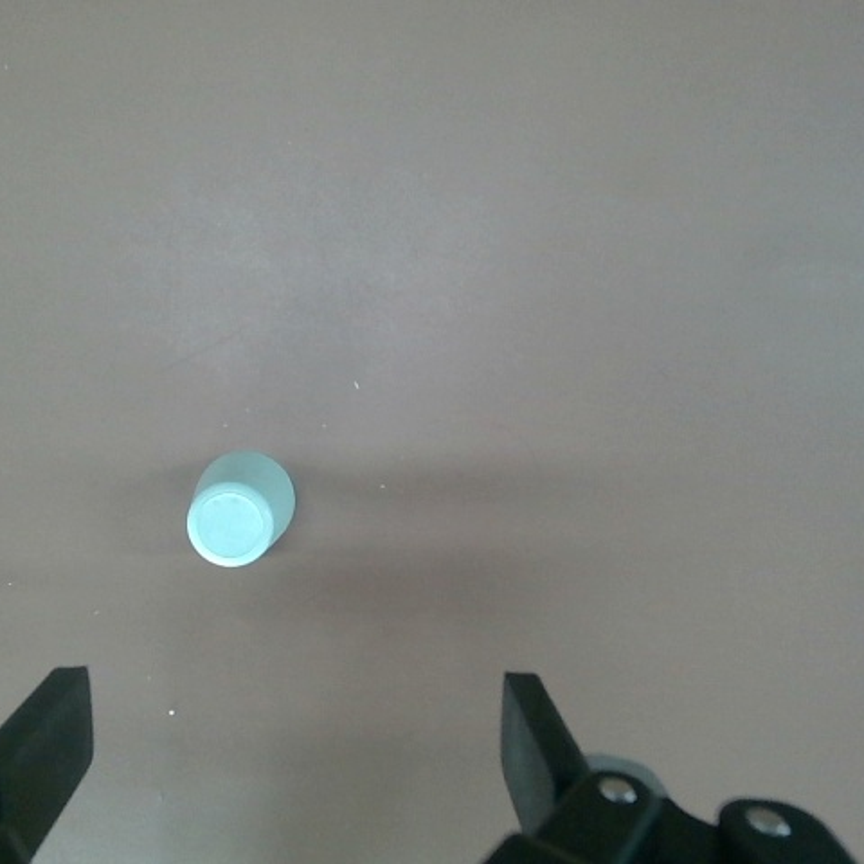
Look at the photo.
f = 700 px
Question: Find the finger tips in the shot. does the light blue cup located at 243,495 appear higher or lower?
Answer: Higher

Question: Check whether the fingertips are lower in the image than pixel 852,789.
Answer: No

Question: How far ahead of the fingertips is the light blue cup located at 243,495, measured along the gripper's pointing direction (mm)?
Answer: 287 millimeters

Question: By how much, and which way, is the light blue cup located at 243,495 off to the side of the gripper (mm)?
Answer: Left 55 millimeters

